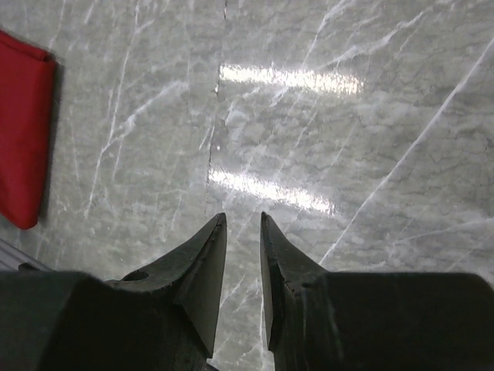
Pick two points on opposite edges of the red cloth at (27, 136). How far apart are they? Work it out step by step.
Physical size: about 25.9 cm
Endpoints: (27, 44), (27, 228)
Apparent size = 228 - 44 = 184 px
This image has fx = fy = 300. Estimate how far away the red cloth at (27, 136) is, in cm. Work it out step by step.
Depth = focal length * physical size / apparent size = 300 * 25.9 / 184 = 42.2 cm
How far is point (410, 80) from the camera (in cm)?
21.2
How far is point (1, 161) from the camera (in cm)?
43.8
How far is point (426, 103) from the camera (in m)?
0.209
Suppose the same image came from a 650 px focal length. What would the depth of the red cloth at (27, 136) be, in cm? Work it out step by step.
Depth = focal length * physical size / apparent size = 650 * 25.9 / 184 = 91.5 cm
